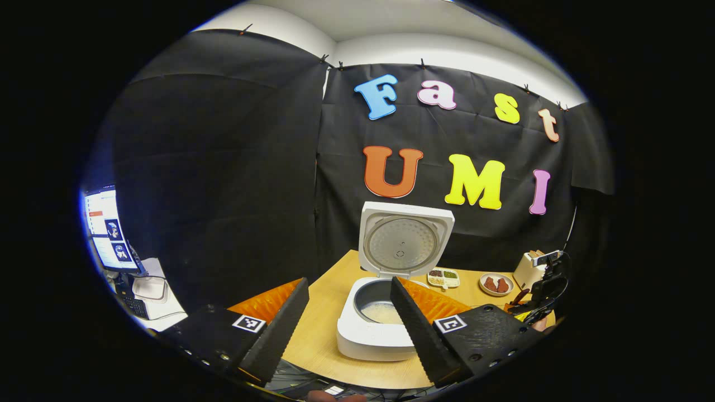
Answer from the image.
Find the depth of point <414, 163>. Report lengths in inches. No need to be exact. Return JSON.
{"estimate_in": 35}
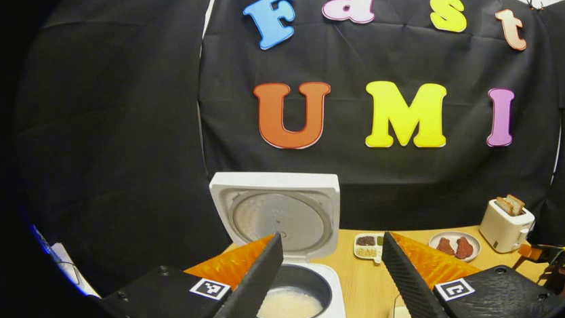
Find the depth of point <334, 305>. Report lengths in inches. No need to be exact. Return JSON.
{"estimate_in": 12}
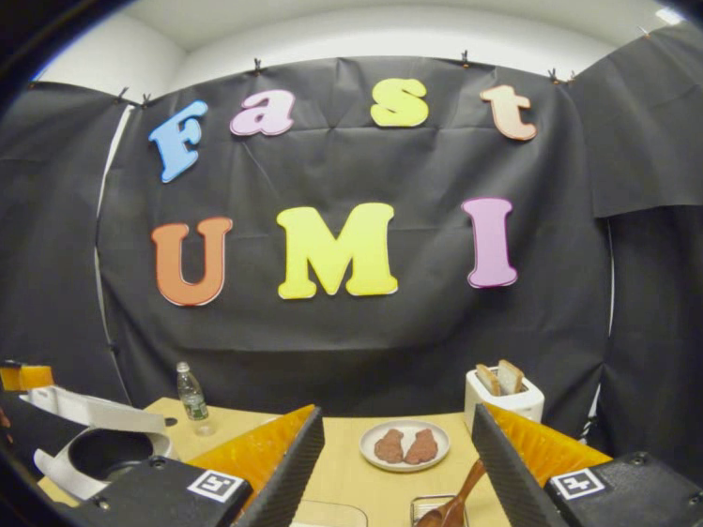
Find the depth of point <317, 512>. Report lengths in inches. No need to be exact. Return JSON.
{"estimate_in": 13}
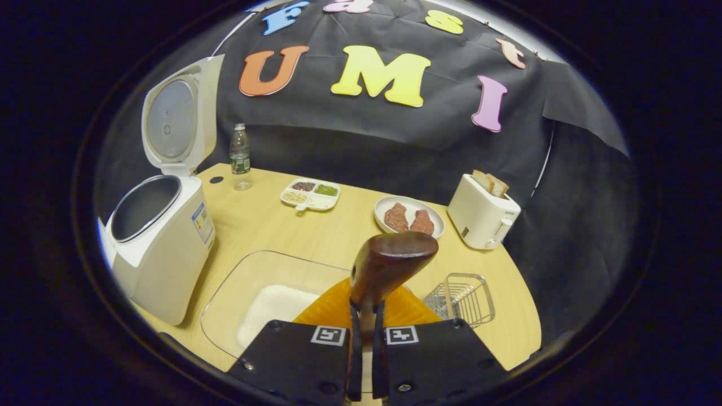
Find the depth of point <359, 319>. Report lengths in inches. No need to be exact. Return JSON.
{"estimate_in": 3}
